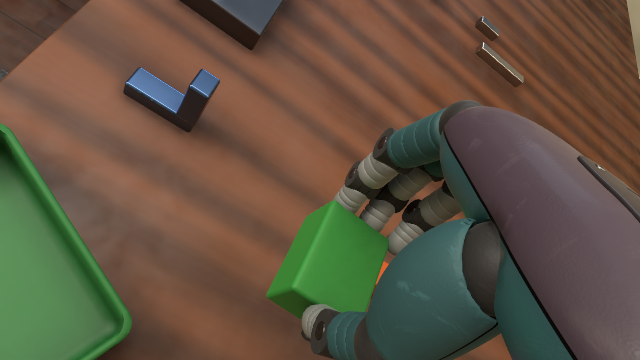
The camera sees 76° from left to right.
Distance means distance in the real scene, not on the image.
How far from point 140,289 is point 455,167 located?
0.663ft

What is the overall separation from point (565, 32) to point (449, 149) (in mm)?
750

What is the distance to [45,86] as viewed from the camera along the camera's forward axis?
0.835 ft

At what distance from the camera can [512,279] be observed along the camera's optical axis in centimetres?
8.2

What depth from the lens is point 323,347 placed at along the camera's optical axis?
14.7 cm

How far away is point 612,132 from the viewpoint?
0.665 m

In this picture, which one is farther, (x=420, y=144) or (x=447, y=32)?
(x=447, y=32)

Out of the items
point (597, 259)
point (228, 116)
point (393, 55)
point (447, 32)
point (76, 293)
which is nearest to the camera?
point (597, 259)

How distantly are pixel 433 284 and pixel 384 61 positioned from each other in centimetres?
37.0

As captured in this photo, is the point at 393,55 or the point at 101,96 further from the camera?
the point at 393,55

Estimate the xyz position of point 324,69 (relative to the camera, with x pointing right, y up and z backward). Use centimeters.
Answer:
(0.4, 10.2, -38.3)

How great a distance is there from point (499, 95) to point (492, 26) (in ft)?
0.337

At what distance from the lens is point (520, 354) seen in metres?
0.078

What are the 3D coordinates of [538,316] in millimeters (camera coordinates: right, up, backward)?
(39, -25, -74)

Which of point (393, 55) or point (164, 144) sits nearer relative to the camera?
point (164, 144)

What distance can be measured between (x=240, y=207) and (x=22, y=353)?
0.142 meters

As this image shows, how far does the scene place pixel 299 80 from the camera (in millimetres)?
363

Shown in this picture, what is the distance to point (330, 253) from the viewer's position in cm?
18.9

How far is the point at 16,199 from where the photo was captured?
0.223m

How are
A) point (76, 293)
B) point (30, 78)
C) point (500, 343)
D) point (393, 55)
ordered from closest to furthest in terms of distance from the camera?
point (76, 293) → point (30, 78) → point (500, 343) → point (393, 55)

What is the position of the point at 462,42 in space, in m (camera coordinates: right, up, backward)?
(0.181, 0.175, -0.527)

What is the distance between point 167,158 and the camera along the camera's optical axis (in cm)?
27.8

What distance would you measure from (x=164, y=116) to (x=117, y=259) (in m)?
0.100
